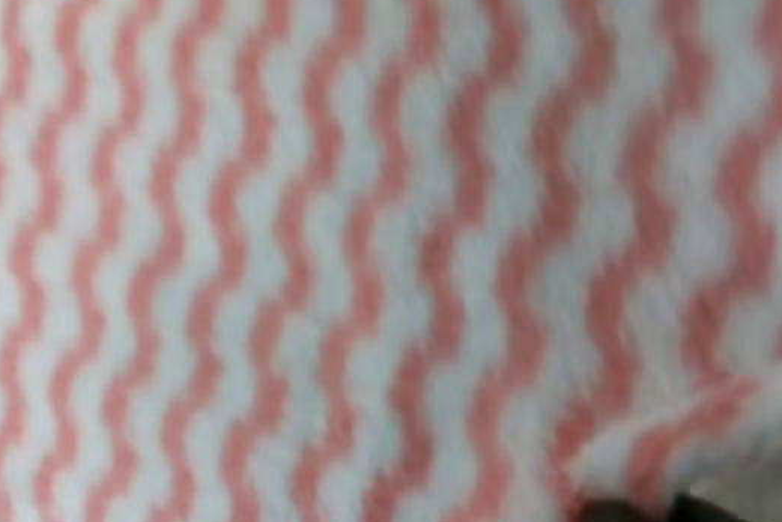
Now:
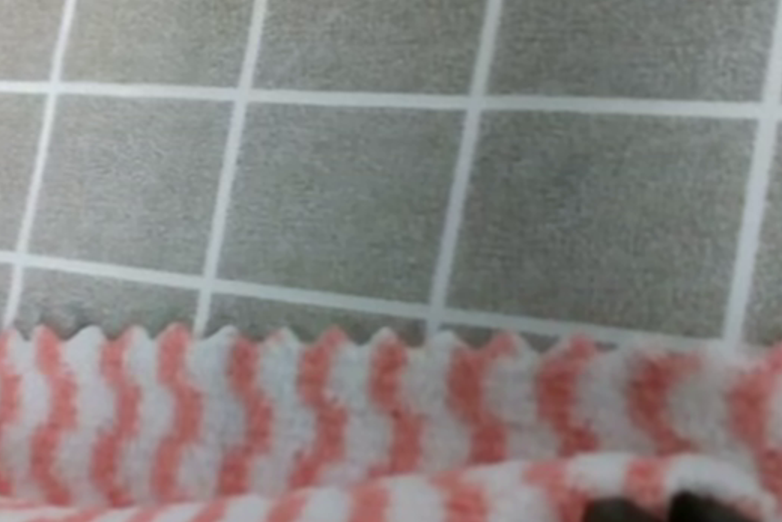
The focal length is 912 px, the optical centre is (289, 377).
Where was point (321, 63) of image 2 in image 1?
out of view
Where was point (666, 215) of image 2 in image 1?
out of view
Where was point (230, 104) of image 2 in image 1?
out of view
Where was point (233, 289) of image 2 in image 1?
out of view
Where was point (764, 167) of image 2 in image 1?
out of view
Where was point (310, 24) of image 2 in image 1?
out of view
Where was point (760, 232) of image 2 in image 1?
out of view
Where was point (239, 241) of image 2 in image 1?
out of view
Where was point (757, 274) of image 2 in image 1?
out of view
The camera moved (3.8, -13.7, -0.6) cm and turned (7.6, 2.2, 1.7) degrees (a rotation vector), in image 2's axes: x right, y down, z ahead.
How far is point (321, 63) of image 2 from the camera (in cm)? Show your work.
In image 1: out of view, so can't triangulate
Estimated depth ≈ 17.5 cm
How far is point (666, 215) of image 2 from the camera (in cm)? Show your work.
In image 1: out of view, so can't triangulate
Estimated depth ≈ 14.8 cm
